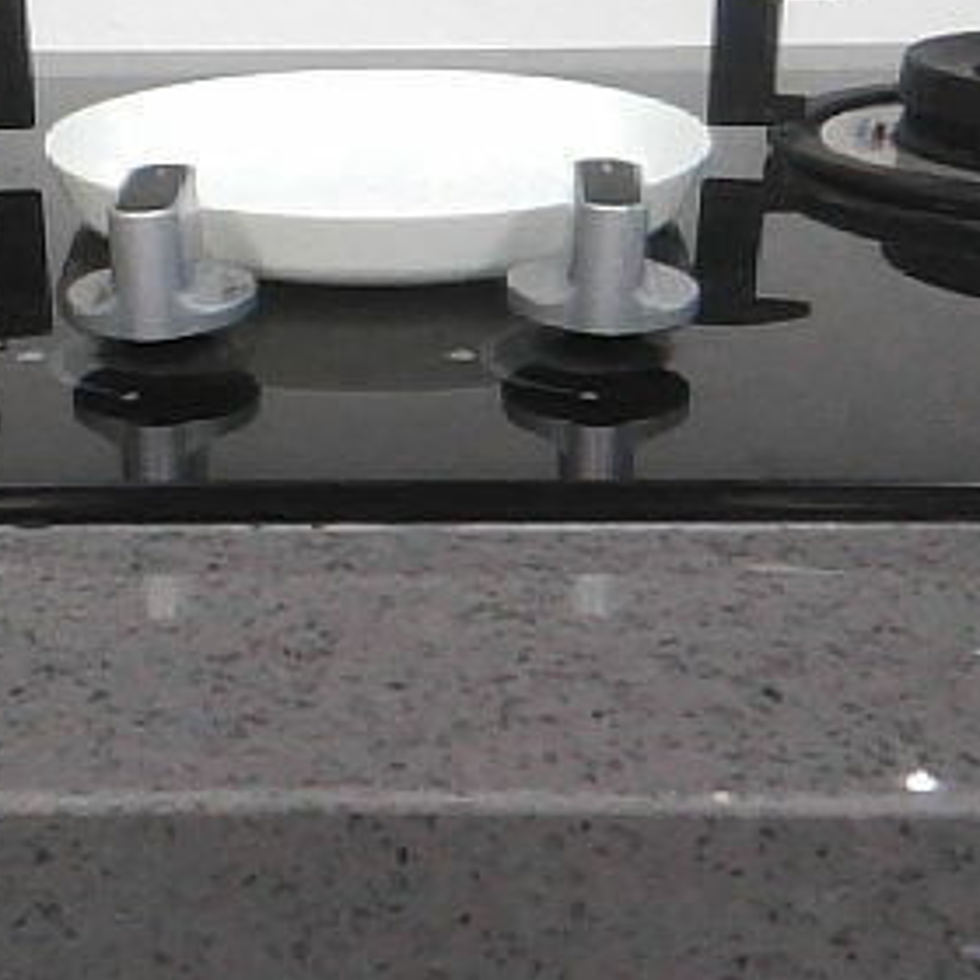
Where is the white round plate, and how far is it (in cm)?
(372, 176), 27.1 cm
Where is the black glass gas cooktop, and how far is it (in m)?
(586, 379), 0.356 m
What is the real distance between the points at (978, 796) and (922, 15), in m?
0.631
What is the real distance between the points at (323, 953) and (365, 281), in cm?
20.3
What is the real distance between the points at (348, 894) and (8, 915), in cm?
4.7
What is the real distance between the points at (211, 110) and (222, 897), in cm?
36.0
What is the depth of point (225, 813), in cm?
23.6
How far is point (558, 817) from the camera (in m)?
0.234
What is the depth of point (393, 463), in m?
0.867
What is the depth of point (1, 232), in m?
0.552
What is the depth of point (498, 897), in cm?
23.7
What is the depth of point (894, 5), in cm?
77.6
